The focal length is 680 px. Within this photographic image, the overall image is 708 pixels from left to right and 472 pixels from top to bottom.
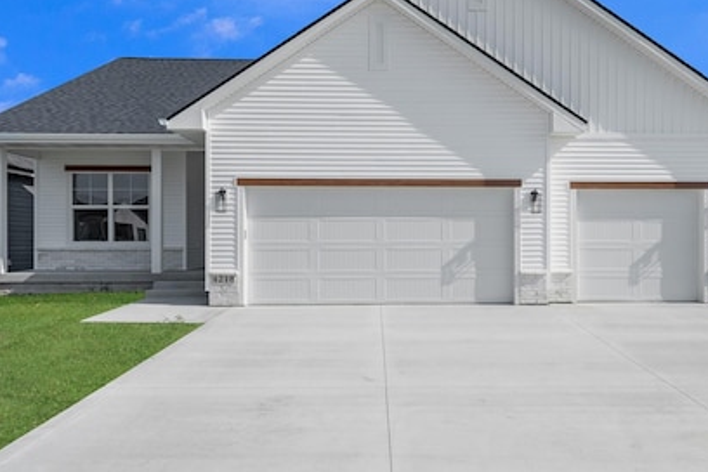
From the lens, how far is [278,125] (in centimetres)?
1299

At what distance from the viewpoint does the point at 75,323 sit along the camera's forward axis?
11.1 m

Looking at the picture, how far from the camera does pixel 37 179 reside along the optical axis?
16.5 metres

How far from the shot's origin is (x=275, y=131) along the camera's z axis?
42.6 feet

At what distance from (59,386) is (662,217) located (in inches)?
459

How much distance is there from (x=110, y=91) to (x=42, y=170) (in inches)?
108

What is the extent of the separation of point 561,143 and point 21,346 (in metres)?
10.2

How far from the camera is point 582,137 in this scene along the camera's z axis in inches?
542

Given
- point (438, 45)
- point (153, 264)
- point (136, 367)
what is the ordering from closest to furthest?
1. point (136, 367)
2. point (438, 45)
3. point (153, 264)

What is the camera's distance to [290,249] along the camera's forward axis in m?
13.2

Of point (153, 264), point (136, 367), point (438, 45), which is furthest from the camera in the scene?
point (153, 264)

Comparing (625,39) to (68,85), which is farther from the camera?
(68,85)

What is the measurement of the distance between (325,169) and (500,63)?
3982 mm

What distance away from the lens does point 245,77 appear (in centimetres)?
1276

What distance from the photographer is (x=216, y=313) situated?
12379mm

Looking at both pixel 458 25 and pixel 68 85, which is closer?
pixel 458 25

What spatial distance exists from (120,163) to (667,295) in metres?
12.7

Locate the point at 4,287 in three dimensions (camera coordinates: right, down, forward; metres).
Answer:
(-8.10, 1.18, 16.02)

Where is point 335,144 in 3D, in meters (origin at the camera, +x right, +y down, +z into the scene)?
(-0.35, -1.75, 13.02)

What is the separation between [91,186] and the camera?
16.7m

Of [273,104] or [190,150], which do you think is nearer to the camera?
[273,104]

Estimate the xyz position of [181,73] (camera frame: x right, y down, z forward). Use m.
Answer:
(-4.85, -4.57, 19.13)

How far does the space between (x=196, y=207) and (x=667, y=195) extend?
1053 cm
